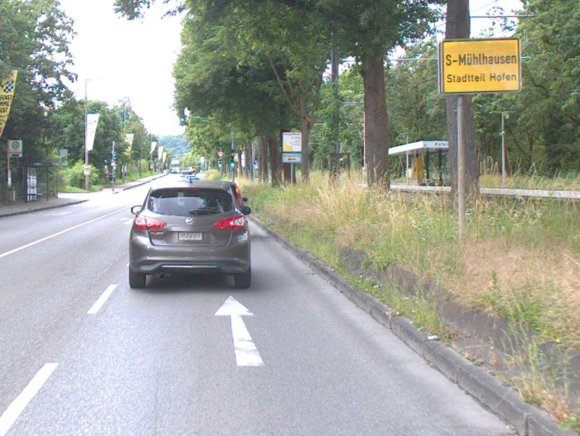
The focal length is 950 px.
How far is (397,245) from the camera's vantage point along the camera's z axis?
13.2m

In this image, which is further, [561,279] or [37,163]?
[37,163]

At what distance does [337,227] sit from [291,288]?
4002 millimetres

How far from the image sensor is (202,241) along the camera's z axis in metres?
12.9

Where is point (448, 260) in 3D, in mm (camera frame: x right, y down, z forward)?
(1679, 428, 10298)

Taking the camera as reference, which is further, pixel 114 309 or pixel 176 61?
pixel 176 61

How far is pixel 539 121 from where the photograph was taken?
191ft

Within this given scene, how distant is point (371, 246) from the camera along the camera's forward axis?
14.3 meters

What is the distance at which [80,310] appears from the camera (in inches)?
446

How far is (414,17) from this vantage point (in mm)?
19929

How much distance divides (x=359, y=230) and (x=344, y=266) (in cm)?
89

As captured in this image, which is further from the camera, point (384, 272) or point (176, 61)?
point (176, 61)

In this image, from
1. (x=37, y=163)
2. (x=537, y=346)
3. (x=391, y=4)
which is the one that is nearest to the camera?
(x=537, y=346)

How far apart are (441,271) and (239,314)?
7.91 ft

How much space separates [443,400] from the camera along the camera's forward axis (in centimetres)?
693

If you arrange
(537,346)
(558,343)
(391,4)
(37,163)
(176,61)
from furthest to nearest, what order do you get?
(37,163) > (176,61) > (391,4) > (558,343) > (537,346)

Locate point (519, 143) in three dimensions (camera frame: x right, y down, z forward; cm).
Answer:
(1662, -520, 7039)

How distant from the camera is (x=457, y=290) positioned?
31.1ft

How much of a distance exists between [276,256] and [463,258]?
966 cm

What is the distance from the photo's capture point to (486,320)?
8533 millimetres

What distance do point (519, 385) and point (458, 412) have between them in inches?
18.4

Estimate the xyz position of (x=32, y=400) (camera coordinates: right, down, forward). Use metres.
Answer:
(-1.82, 1.23, 6.66)

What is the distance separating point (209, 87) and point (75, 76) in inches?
687
